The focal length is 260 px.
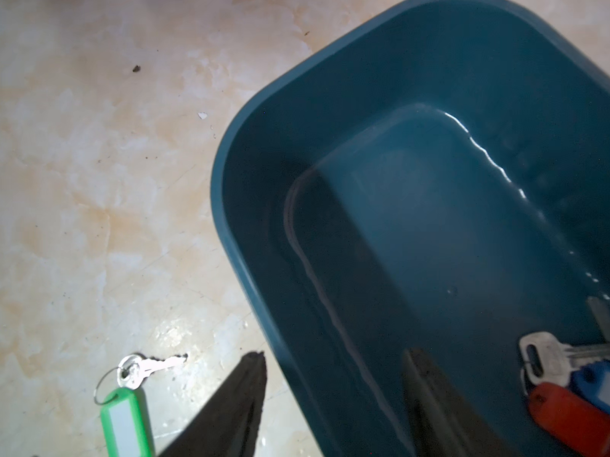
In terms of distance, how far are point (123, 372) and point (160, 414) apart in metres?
0.034

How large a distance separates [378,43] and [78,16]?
295mm

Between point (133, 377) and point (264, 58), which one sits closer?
point (133, 377)

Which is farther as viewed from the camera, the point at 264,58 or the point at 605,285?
the point at 264,58

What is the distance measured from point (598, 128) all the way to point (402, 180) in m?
0.093

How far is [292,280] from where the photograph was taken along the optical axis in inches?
6.07

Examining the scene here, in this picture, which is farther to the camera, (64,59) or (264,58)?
(64,59)

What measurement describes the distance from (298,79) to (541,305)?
0.174 m

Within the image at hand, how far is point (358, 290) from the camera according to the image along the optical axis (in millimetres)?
155

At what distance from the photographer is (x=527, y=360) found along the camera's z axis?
0.128 metres

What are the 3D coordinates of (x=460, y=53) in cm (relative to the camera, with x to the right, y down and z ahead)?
(8.6, -9.0, 13.1)

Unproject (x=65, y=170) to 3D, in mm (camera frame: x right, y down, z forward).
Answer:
(-183, -42, 218)

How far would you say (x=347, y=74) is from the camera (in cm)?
13.5

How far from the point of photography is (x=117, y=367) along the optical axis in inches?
6.85

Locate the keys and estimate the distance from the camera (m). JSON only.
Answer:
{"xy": [597, 404], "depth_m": 0.115}

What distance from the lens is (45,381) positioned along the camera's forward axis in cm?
18.1

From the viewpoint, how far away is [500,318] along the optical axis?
13.5cm

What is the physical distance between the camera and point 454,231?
15.0 cm
